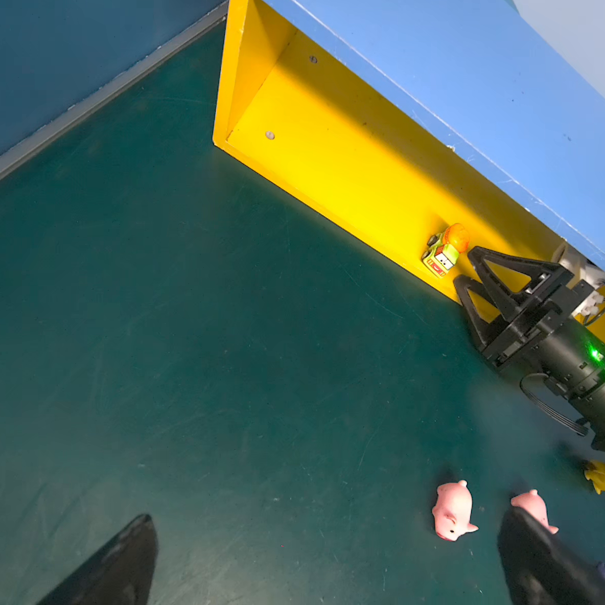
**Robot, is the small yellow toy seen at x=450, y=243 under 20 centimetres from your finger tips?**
No.

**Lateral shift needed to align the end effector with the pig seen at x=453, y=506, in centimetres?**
Right: 11.2 centimetres.

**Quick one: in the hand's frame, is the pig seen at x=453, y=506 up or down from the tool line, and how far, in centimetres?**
Down: 18.2 centimetres.

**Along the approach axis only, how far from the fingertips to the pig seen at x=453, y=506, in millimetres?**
141 millimetres.

